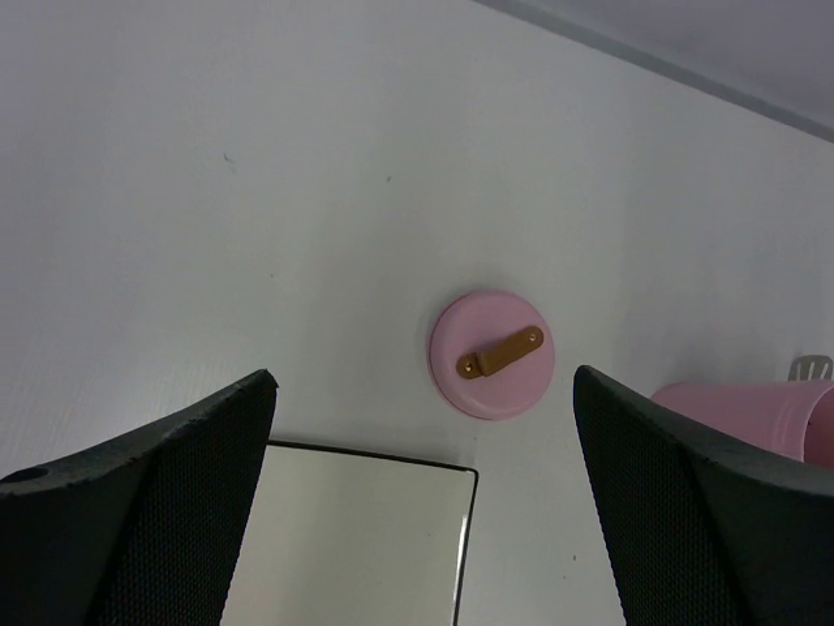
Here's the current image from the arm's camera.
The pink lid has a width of 4in.
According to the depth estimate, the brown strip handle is 16in from the camera.
